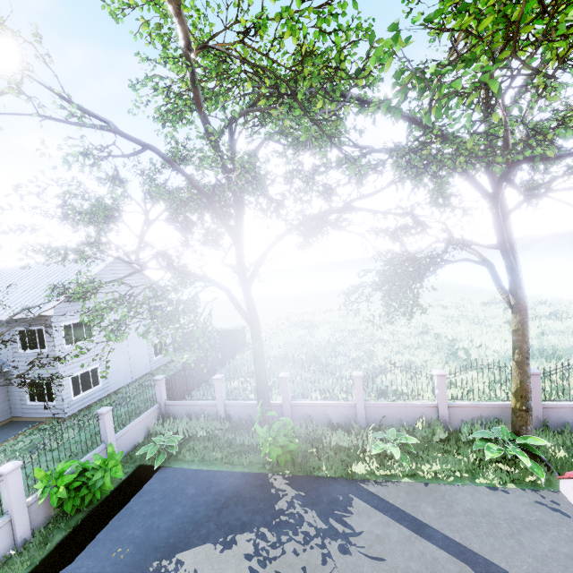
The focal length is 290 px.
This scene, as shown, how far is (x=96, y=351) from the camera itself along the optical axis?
1791 cm

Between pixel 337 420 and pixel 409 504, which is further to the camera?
pixel 337 420

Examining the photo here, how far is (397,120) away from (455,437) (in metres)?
12.8

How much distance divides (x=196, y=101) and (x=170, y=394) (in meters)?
13.9

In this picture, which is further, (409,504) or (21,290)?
(21,290)

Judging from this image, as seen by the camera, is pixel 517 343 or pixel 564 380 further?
pixel 564 380

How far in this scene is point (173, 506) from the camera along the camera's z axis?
9.42 metres

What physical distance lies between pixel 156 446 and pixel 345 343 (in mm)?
16625

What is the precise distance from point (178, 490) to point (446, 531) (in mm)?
8477

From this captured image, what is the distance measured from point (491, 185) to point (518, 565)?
10.6 meters

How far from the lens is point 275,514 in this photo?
8.72 m

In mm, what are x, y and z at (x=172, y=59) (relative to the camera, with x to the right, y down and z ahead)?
(-3262, -6486, 8188)

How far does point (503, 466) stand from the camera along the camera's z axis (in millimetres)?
9602

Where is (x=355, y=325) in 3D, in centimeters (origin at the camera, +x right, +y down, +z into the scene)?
(752, 422, 3103)

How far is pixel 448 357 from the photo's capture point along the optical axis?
20.5m

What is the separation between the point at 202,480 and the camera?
1049cm

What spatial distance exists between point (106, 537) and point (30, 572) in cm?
171

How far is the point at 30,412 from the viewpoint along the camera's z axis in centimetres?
1619

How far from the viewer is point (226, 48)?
29.5 feet

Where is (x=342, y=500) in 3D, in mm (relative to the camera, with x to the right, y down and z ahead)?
(1752, 6713, 8969)

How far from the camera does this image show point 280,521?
8453 millimetres

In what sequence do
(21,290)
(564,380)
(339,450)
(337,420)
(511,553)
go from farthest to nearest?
(21,290), (564,380), (337,420), (339,450), (511,553)

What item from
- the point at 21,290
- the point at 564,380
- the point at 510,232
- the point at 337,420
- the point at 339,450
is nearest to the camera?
the point at 510,232
